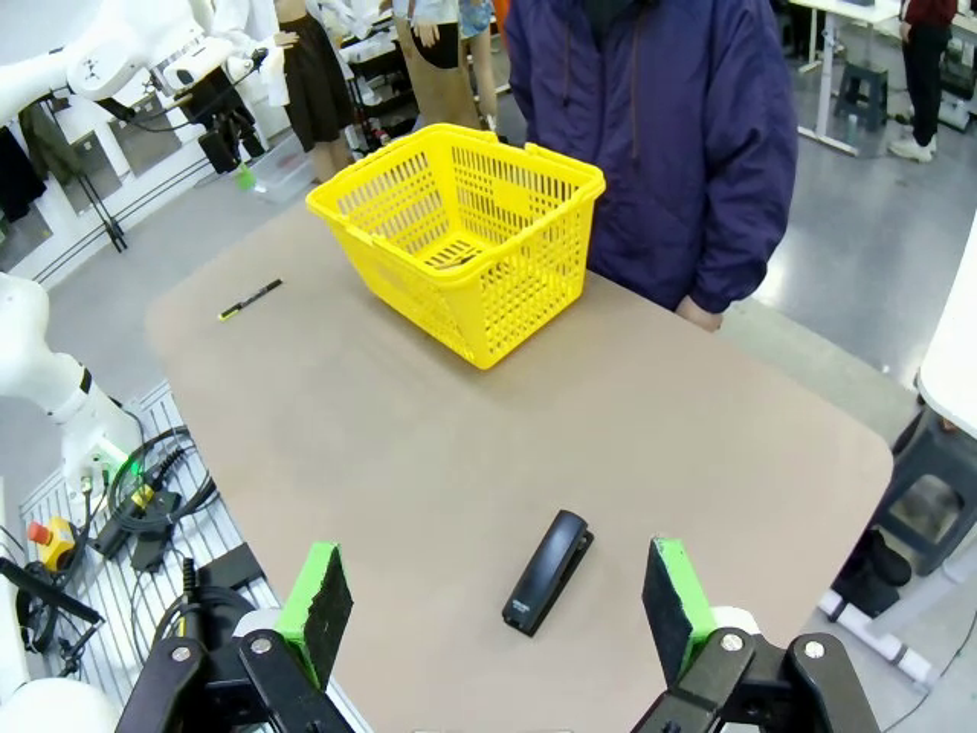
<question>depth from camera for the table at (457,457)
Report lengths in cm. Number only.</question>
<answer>62.8</answer>
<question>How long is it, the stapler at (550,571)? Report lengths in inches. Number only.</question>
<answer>4.5</answer>
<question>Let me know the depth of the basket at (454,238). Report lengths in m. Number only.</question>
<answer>0.901</answer>
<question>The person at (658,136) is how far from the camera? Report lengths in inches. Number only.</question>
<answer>24.3</answer>
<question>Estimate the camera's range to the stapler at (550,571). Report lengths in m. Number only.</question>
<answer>0.470</answer>
